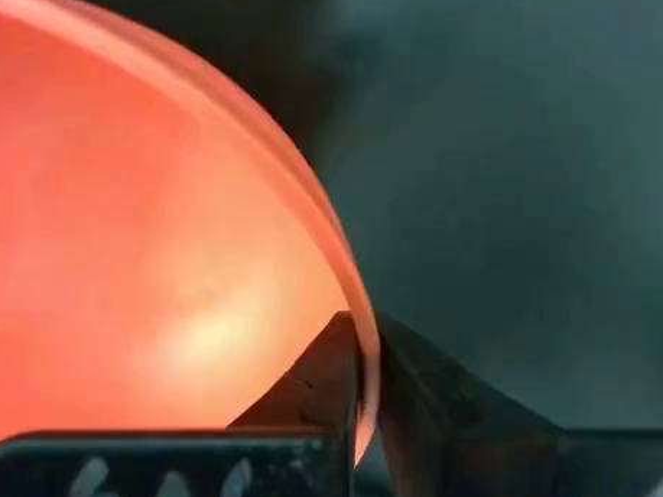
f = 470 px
How far into the scene is the spot at pixel (501, 307), counting from the camera? Answer in inches. Use a full sentence.
The range from the camera to the spot at pixel (501, 307) is 8.4 in.
What's the distance from my viewpoint to the spot at pixel (0, 252)? Answer in inches. Use a full sentence.
The camera sees the spot at pixel (0, 252) at a depth of 5.5 in.
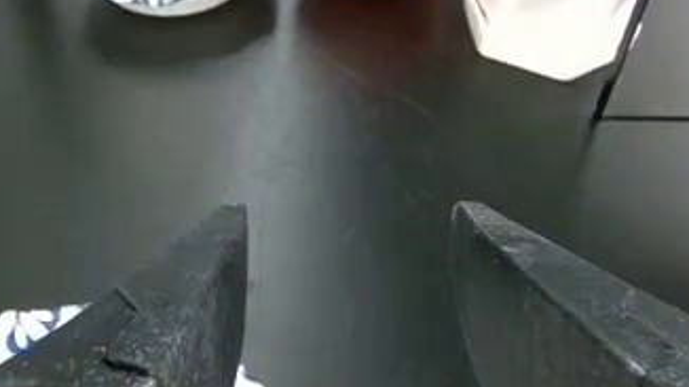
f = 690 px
How far into the scene is the spot at pixel (24, 197), counting from the camera? Answer in inches. Use a full sentence.
The range from the camera to the spot at pixel (24, 197) is 16.2 in.
What's the distance from my viewpoint to the spot at pixel (434, 383)? Answer in inches. Use a full sentence.
The camera sees the spot at pixel (434, 383) at a depth of 13.5 in.
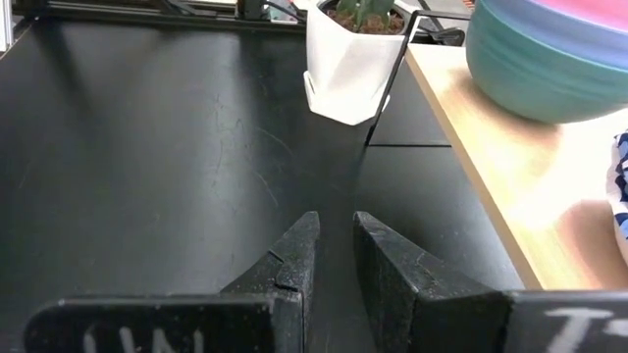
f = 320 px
How far into the scene is the spot at pixel (247, 110), counting from the camera? Answer in inches. Use a full sentence.
The range from the camera to the spot at pixel (247, 110) is 17.9 in.
What's the distance from my viewpoint to the spot at pixel (90, 163)? Answer in inches. Use a full sentence.
The camera sees the spot at pixel (90, 163) at a depth of 14.3 in.
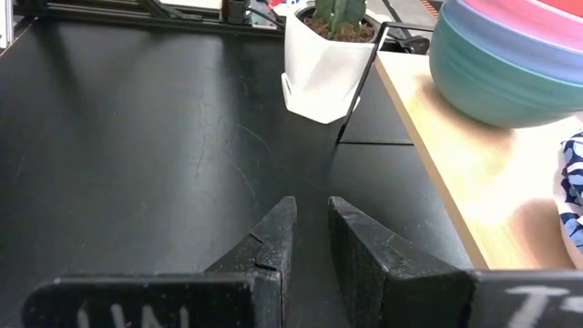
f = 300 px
How far into the scene is the spot at pixel (384, 149), counting from the camera? Answer in inches. Use a full sentence.
The range from the camera to the spot at pixel (384, 149) is 17.8 in.
What's the distance from my viewpoint to the spot at pixel (388, 128)? Answer in inches. Use a full sentence.
The camera sees the spot at pixel (388, 128) at a depth of 19.1 in.
